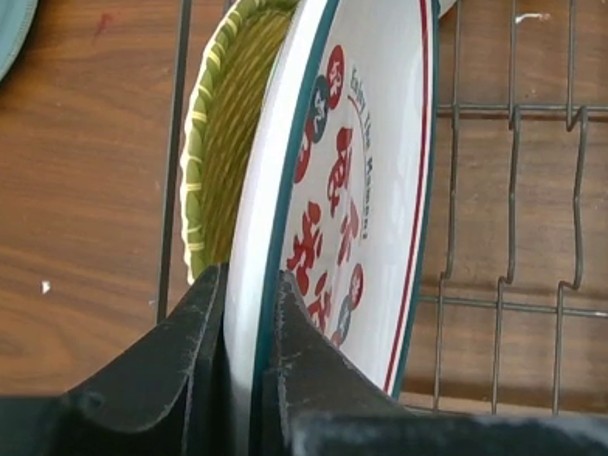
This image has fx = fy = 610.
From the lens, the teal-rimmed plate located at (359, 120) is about 204 mm away.
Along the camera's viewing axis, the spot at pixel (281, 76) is 116 mm out.
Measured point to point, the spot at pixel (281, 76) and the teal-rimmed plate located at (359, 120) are 91 mm apart.
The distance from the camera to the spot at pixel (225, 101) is 224 mm.
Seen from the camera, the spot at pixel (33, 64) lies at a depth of 425 mm.
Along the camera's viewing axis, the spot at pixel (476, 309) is 355 mm out.
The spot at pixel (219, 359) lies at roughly 106 mm from the camera.
